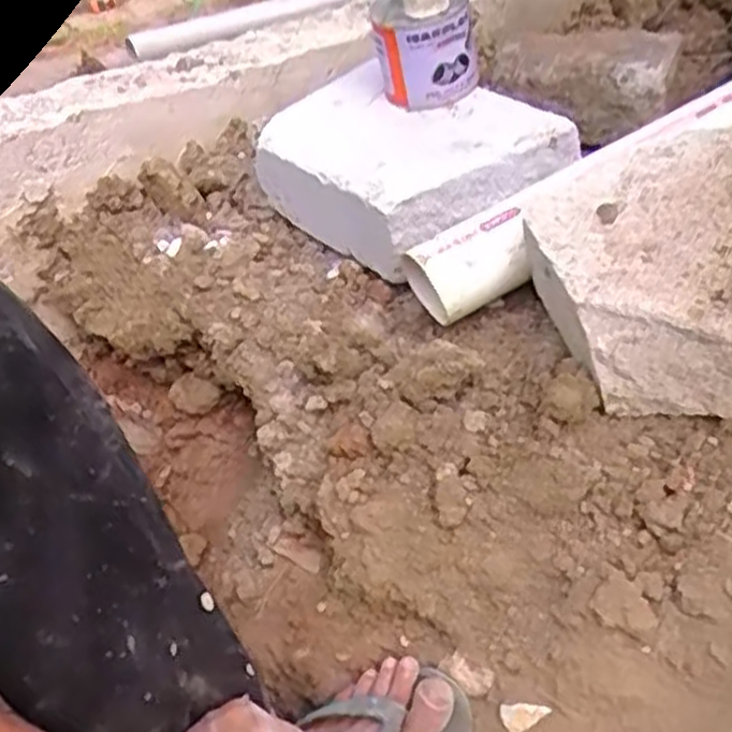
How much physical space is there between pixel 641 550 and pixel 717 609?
0.200 feet

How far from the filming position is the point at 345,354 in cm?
74.6

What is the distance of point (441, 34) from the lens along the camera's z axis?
76.9 centimetres

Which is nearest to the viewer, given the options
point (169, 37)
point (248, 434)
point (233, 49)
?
point (248, 434)

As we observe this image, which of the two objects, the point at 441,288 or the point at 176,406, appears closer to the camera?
the point at 441,288

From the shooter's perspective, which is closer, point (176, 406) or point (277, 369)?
point (277, 369)

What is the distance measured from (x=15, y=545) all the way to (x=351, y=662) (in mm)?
368

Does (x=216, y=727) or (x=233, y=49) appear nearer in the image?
(x=216, y=727)

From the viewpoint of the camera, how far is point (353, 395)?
0.723 m

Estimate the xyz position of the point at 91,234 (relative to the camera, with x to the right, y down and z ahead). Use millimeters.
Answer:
(-301, -145, 925)

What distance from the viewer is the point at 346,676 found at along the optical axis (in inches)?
27.72

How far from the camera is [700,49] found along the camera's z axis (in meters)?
0.956

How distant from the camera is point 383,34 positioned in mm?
765

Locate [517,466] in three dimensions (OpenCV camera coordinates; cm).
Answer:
(11.5, 7.6, 64.3)

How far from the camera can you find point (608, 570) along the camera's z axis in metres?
0.590

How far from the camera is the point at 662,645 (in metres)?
0.576

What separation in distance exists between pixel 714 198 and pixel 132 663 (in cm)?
50.6

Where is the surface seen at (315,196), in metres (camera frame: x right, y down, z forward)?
(-0.048, -0.159, 0.792)

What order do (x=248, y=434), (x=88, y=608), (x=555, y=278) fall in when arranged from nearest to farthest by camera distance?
1. (x=88, y=608)
2. (x=555, y=278)
3. (x=248, y=434)

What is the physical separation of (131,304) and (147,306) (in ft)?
0.098

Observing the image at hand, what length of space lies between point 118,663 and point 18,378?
0.169 metres

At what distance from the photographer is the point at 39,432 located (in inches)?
15.90

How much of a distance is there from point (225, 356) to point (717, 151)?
0.468 m
